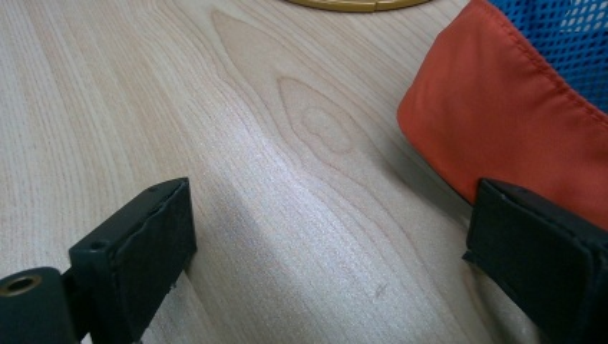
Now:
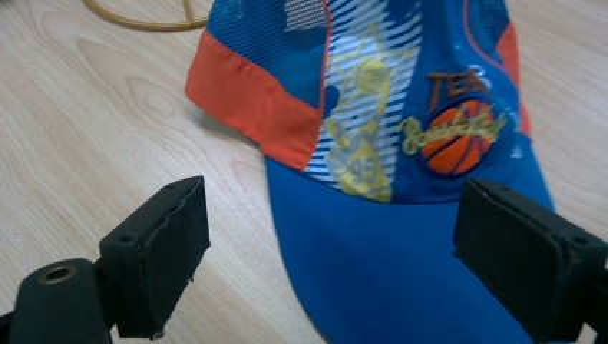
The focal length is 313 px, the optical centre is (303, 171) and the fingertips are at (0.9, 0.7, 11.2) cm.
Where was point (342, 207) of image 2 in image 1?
out of view
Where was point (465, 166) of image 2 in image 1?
out of view
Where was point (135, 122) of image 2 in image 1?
[287, 154]
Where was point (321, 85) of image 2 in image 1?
out of view
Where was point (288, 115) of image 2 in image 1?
out of view
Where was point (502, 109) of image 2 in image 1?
out of view
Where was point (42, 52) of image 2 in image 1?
[164, 24]
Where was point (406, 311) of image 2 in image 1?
out of view
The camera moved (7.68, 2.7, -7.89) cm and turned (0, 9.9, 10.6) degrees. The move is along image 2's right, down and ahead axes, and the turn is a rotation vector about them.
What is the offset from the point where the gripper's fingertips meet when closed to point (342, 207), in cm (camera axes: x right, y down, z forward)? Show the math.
Match in image 1: out of view, so can't triangulate
Estimated depth ≈ 14.4 cm
Right of the camera = (x − centre x) × depth ÷ focal length = (342 − 303) × 14.4 ÷ 313 = 1.8 cm
Down from the camera = (y − centre y) × depth ÷ focal length = (207 − 171) × 14.4 ÷ 313 = 1.7 cm
Offset = (right, down, depth) − fingertips = (1.8, 1.7, 14.4) − (0.9, 0.7, 11.2) = (0.9, 1.0, 3.2) cm
Would the fingertips close on that exact spot? no
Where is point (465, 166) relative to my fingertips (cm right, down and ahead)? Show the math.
Match in image 1: out of view, so can't triangulate
Estimated depth ≈ 12.5 cm
Right of the camera = (x − centre x) × depth ÷ focal length = (465 − 303) × 12.5 ÷ 313 = 6.5 cm
Down from the camera = (y − centre y) × depth ÷ focal length = (166 − 171) × 12.5 ÷ 313 = -0.2 cm
Offset = (right, down, depth) − fingertips = (6.5, -0.2, 12.5) − (0.9, 0.7, 11.2) = (5.6, -0.9, 1.3) cm
Would the fingertips close on that exact spot? no
